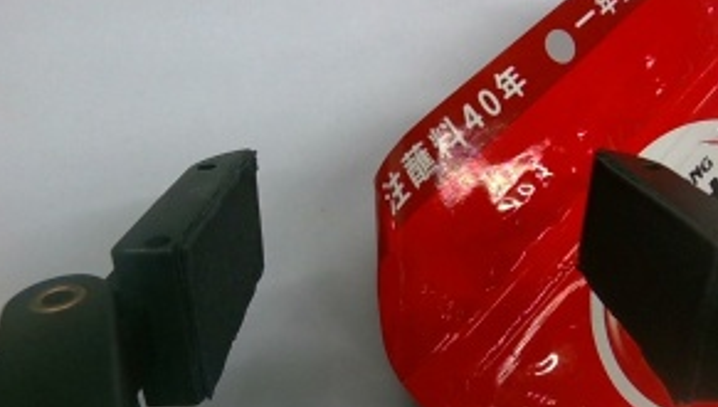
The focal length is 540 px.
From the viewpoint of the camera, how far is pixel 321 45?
0.511 feet

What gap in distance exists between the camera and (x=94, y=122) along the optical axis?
0.133 metres

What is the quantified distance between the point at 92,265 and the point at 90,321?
5.4 centimetres

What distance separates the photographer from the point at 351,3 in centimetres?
16.6

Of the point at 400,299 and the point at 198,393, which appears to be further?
the point at 400,299

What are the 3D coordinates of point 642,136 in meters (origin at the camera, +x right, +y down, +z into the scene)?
(0.070, -0.016, 0.128)

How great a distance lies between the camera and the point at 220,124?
0.138 metres

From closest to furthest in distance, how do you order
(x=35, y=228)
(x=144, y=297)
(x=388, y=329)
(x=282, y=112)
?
1. (x=144, y=297)
2. (x=388, y=329)
3. (x=35, y=228)
4. (x=282, y=112)

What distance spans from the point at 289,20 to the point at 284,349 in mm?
95

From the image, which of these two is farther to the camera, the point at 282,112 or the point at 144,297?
the point at 282,112

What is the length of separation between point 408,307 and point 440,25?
10.1 cm

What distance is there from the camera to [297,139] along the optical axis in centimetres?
13.9

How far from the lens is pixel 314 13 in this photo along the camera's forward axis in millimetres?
161

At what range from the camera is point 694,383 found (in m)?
0.074

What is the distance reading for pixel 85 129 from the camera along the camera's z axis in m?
0.132

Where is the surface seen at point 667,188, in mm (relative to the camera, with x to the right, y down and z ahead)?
(50, -2, 84)

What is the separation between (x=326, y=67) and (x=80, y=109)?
2.49 inches

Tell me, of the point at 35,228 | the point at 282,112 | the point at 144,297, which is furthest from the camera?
the point at 282,112

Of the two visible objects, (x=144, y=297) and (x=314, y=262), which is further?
(x=314, y=262)

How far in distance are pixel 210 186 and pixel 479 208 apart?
0.054 metres

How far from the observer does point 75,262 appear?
0.117 metres

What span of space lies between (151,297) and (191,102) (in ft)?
0.255

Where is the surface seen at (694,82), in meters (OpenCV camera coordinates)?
(0.088, -0.032, 0.135)
